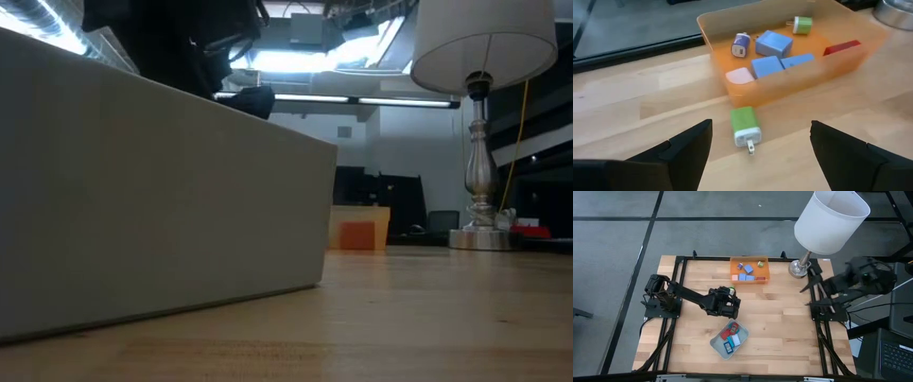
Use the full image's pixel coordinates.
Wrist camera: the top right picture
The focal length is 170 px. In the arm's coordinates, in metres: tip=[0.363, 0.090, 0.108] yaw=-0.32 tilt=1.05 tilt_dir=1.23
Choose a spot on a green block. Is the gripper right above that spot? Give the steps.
Green block: at (745, 123)
Where the gripper would land: (751, 178)
Error right in the image ≈ -0.007 m
Error up in the image ≈ 0.053 m
Image right, in the arm's axes = (cos(yaw), sin(yaw)) = (cos(-0.32), sin(-0.32)) = (0.949, -0.315)
Image up, in the arm's axes = (-sin(yaw), cos(yaw)) = (0.315, 0.949)
Move = error right · image right + error up · image up = -0.007 · (0.949, -0.315) + 0.053 · (0.315, 0.949) = (0.010, 0.053) m
Goal = tip + move = (0.363, 0.090) + (0.010, 0.053) = (0.373, 0.143) m
Distance to move = √(0.010² + 0.053²) = 0.054 m
Lined up (within 0.02 m)? 0.054 ≥ 0.02, so no
